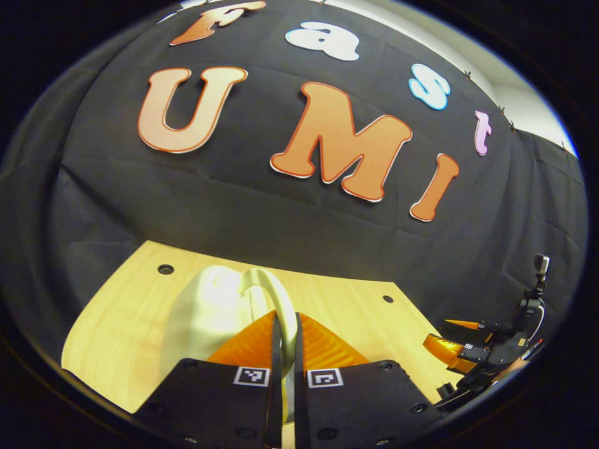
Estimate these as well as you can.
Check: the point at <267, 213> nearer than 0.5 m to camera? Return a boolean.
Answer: false
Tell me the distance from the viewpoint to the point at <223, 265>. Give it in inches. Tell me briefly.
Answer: The point at <223, 265> sits 28.8 in from the camera.
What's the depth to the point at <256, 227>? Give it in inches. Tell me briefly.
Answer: The distance between the lens and the point at <256, 227> is 26.9 in.
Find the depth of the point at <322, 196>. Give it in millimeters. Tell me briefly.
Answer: Measured from the camera, the point at <322, 196> is 656 mm away.
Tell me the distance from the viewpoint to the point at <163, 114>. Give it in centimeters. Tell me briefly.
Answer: The point at <163, 114> lies at roughly 42.2 cm from the camera.
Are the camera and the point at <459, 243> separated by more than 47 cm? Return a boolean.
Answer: true
